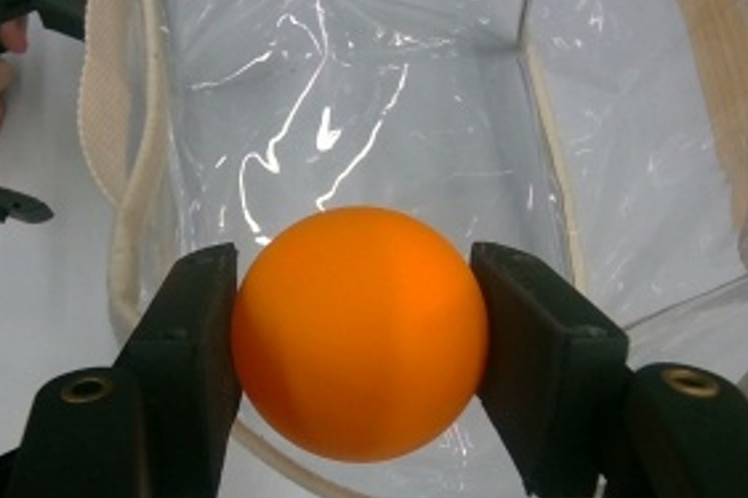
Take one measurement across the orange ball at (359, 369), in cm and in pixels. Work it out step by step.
Actual size ≈ 4.3 cm
Edge pixels: (359, 209), (359, 462)
Size in the image = 462 - 209 = 253 px
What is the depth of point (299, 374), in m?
0.090
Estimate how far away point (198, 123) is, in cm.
36.4
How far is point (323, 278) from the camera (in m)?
0.092
